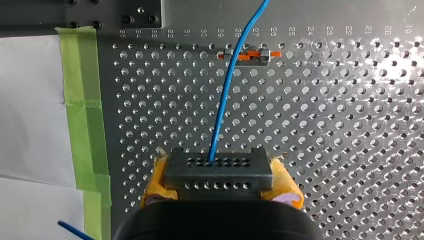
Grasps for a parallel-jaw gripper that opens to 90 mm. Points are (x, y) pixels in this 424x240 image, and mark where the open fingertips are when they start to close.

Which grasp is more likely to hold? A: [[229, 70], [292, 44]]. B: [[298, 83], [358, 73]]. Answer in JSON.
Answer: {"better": "A", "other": "misses"}

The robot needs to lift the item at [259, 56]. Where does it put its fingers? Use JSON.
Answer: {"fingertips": [[256, 34], [263, 79]]}

